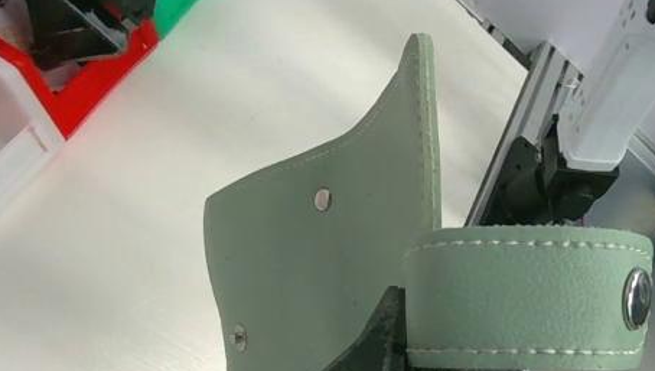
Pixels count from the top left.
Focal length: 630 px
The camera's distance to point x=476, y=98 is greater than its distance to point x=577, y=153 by 0.199 metres.
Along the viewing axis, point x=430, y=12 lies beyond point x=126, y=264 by 0.292 metres.
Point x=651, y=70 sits 0.447 metres from the camera.
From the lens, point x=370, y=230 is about 0.153 metres away.
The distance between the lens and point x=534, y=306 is 0.087 metres.
